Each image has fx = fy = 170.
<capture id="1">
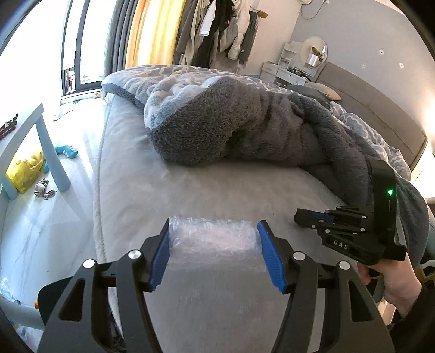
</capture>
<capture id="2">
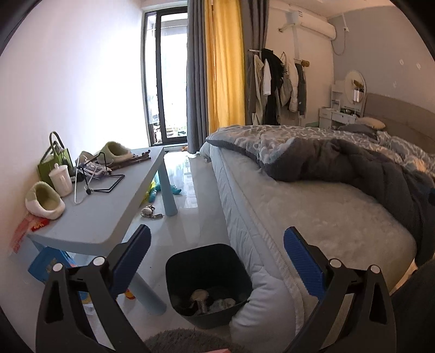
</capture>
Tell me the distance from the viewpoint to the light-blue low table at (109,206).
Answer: 40.2 cm
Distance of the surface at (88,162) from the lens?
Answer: 55.5 cm
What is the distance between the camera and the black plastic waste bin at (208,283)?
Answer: 58.3 cm
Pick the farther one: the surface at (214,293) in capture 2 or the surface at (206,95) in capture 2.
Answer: the surface at (206,95) in capture 2
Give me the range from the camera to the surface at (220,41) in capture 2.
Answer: 145.0 cm
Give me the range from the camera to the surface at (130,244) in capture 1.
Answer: 15.3 cm
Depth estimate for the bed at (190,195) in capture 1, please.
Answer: 21.8 cm
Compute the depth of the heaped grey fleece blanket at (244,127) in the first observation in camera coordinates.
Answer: 24.6 cm
